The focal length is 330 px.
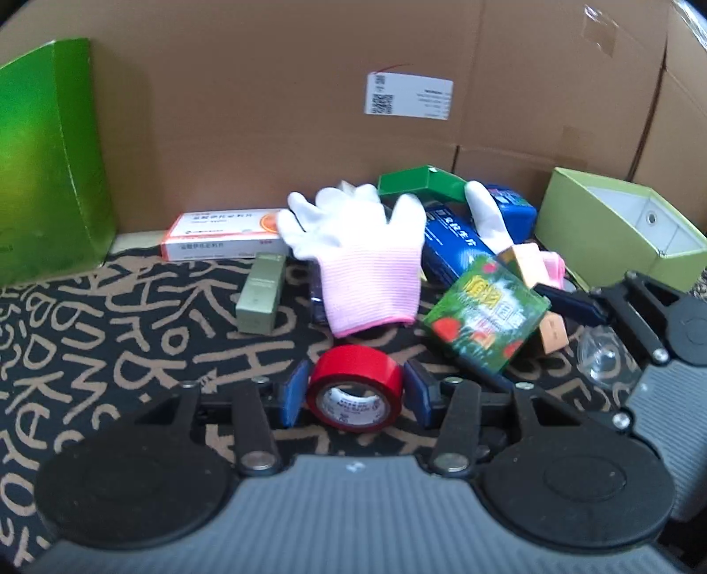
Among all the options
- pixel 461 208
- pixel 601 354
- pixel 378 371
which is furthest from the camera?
pixel 461 208

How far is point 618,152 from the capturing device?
327mm

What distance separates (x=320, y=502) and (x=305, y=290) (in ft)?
0.655

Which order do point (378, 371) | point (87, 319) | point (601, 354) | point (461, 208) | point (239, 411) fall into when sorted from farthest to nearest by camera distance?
1. point (461, 208)
2. point (601, 354)
3. point (87, 319)
4. point (378, 371)
5. point (239, 411)

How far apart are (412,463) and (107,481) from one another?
0.063 m

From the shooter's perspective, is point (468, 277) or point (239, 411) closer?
point (239, 411)

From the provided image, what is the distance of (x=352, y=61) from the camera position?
0.227m

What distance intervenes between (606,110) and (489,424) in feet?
1.406

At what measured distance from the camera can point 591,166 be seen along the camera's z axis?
337mm

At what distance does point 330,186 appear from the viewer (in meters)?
0.305

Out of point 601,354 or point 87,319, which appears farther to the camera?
point 601,354

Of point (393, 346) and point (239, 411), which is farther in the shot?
point (393, 346)

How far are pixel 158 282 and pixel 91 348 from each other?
0.257 feet

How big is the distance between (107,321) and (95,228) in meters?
0.098

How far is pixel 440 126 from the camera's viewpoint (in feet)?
0.920

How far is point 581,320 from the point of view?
0.159m

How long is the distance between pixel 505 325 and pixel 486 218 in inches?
5.18

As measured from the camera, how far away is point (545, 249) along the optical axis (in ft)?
1.105

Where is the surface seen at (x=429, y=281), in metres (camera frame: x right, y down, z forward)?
(0.059, -0.005, 0.260)

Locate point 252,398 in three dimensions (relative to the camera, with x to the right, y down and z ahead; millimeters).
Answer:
(-30, 32, 88)

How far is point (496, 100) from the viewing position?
266 mm

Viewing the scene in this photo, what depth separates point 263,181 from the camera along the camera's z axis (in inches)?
11.35

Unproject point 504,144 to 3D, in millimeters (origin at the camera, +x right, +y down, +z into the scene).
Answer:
(159, -152, 302)
